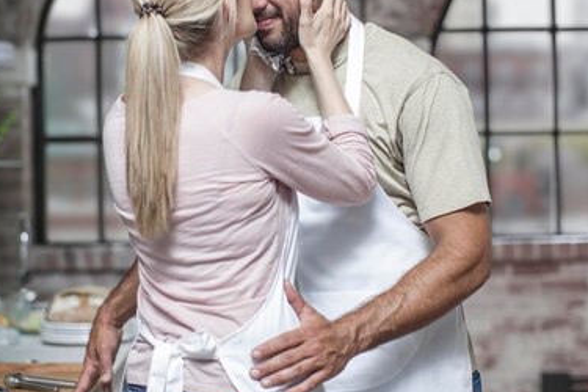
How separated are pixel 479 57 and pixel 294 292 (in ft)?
14.7

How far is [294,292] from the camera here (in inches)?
83.0

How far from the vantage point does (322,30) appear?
237 centimetres

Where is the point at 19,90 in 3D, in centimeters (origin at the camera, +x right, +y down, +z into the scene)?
(-125, -48, 602)

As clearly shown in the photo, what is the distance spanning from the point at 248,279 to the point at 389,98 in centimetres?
51

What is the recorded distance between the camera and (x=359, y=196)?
7.15 ft

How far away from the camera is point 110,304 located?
254 cm

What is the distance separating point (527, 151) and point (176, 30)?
459 cm

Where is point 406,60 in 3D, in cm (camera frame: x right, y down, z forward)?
(20, -25, 242)

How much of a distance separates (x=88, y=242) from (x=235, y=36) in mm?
4273

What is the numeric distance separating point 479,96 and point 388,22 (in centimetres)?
69

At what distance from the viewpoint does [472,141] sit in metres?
2.32

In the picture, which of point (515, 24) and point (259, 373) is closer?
point (259, 373)

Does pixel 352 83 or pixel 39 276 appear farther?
pixel 39 276

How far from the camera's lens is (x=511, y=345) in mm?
6166

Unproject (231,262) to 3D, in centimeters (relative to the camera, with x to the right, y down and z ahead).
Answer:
(-10, 10, 206)

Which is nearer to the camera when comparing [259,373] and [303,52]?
[259,373]

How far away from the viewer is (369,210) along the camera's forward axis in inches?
95.8

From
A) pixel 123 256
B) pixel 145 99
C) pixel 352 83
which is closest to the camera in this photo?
pixel 145 99

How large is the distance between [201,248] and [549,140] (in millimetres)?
4611

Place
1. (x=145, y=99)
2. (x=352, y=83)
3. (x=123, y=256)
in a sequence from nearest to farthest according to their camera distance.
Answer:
(x=145, y=99) < (x=352, y=83) < (x=123, y=256)

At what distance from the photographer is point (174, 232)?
2061 millimetres

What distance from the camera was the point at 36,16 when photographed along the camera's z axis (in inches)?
240
